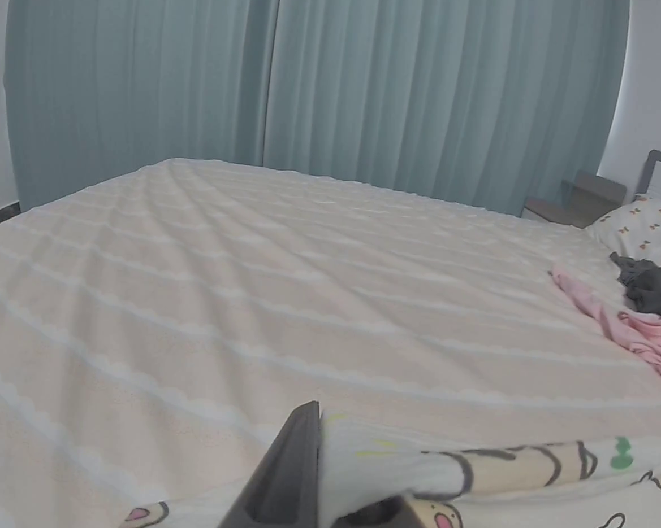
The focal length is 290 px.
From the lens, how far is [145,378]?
0.691ft

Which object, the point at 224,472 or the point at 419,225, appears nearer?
the point at 224,472

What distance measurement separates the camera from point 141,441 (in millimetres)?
163

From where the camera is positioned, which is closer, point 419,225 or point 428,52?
point 419,225

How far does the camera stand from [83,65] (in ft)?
3.133

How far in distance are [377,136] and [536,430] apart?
115.4 centimetres

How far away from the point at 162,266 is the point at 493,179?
1.385 m

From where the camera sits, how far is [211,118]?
1094 millimetres

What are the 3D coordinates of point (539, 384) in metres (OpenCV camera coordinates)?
(0.229, 0.132, 0.269)

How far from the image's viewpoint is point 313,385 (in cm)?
24.2

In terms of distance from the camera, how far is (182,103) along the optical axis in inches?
41.85

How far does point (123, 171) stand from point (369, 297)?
4.689 ft

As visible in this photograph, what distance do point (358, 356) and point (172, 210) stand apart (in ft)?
1.553

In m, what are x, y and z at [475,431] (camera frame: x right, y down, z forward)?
(0.125, 0.143, 0.216)

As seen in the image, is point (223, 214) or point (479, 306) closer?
point (479, 306)

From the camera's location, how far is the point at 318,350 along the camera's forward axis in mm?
282

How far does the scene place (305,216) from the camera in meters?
0.623

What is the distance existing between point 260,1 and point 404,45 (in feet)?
1.937

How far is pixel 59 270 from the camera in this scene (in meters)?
0.307

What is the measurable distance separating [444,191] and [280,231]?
3.257 feet

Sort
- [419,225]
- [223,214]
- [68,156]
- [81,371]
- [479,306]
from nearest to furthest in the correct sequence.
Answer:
[81,371] < [479,306] < [223,214] < [419,225] < [68,156]

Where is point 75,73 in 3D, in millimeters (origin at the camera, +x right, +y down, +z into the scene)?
(-1247, -936, 969)

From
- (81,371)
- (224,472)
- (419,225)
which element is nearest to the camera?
(224,472)
